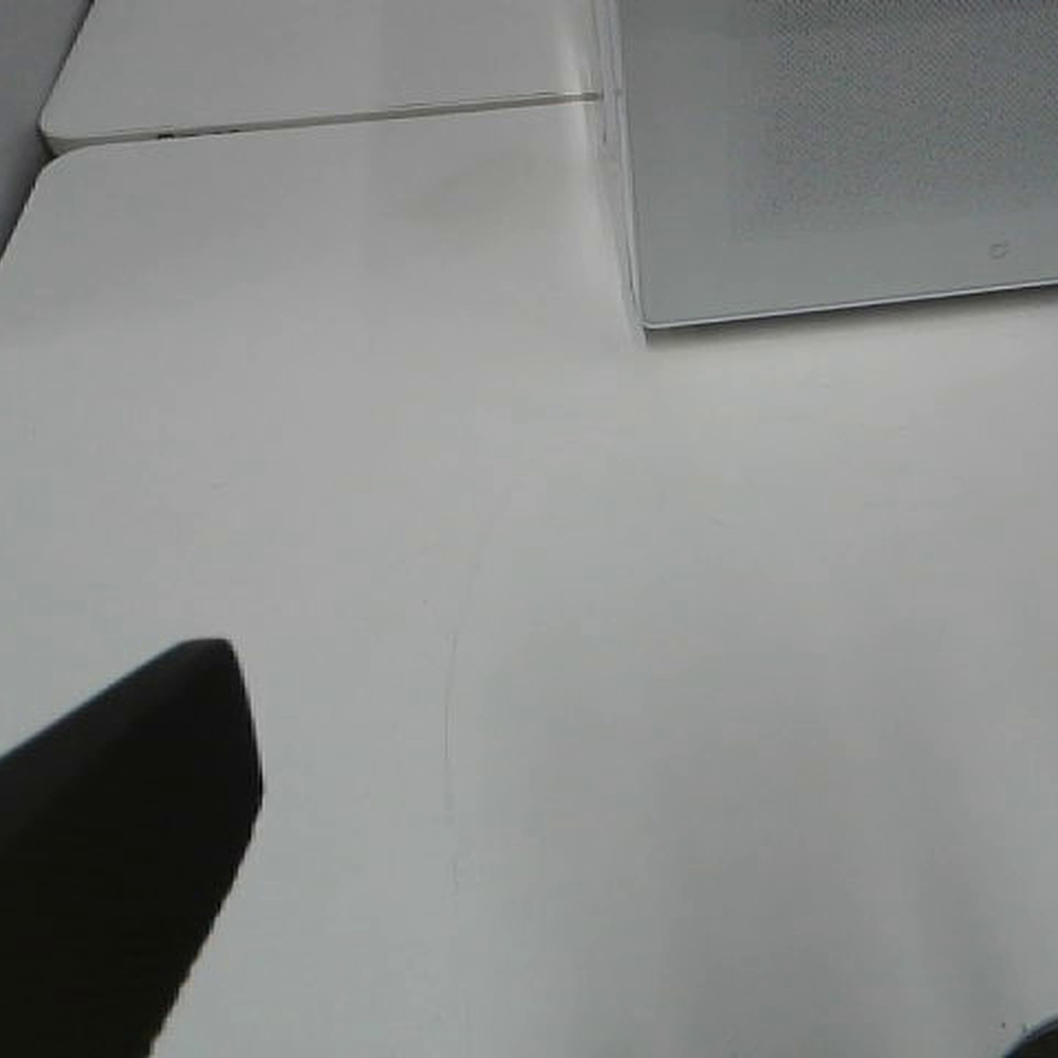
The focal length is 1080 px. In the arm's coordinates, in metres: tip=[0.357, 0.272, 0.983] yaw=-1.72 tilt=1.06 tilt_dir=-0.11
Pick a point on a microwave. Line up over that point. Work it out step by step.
Microwave: at (812, 155)
Spot straight below the gripper: below the image
Gap right in the image ≈ 0.048 m
Gap up in the image ≈ 0.355 m
Image right, in the arm's axes = (cos(yaw), sin(yaw)) = (cos(-1.72), sin(-1.72)) = (-0.149, -0.989)
Image up, in the arm's axes = (-sin(yaw), cos(yaw)) = (0.989, -0.149)
Move = gap right * image right + gap up * image up = 0.048 * (-0.149, -0.989) + 0.355 * (0.989, -0.149) = (0.344, -0.100) m
New position = tip + move = (0.357, 0.272) + (0.344, -0.100) = (0.701, 0.172) m
Length of the move = sqrt(0.344^2 + (-0.100)^2) = 0.358 m
Lined up before moving (within 0.02 m)? 0.358 >= 0.02, so no
